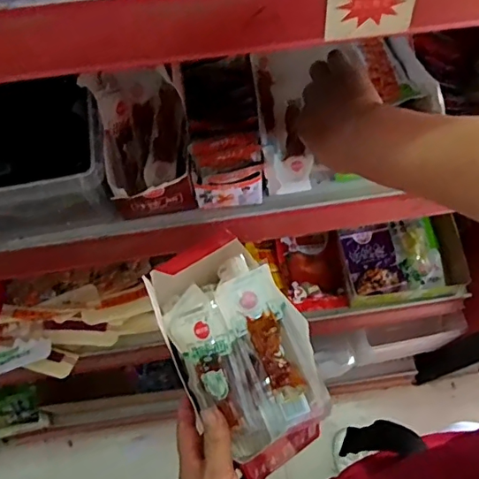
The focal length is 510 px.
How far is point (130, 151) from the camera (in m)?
0.483
